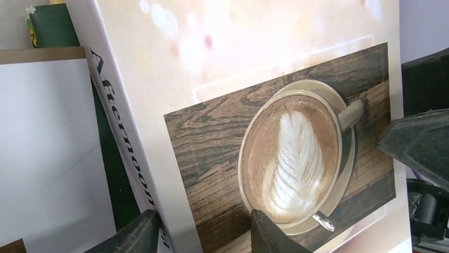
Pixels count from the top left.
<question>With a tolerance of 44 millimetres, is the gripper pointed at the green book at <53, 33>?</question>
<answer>no</answer>
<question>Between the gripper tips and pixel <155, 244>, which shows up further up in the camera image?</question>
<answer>the gripper tips</answer>
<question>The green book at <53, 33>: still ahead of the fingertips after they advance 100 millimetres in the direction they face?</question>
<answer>no</answer>
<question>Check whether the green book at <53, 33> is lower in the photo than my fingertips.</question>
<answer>no</answer>
